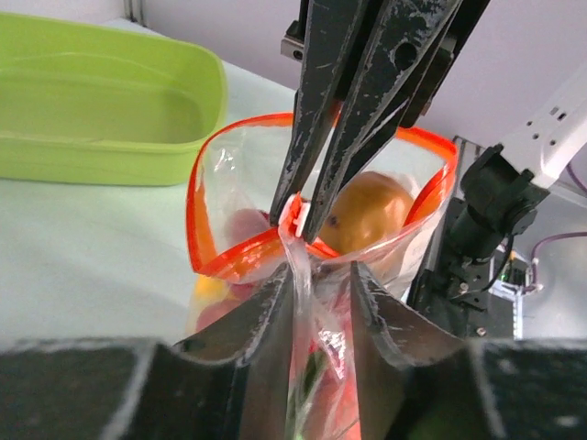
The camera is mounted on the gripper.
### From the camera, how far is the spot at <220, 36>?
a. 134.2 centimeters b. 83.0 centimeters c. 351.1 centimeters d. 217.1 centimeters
b. 83.0 centimeters

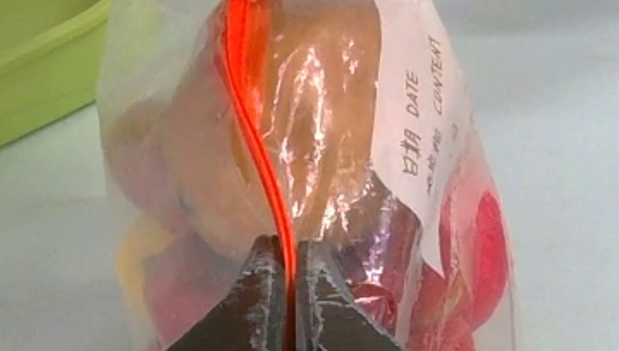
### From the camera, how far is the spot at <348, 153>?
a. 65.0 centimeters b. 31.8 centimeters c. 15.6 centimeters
c. 15.6 centimeters

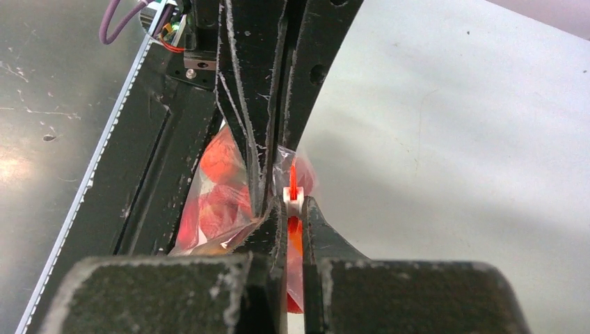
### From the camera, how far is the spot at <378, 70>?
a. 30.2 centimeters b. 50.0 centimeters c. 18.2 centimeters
b. 50.0 centimeters

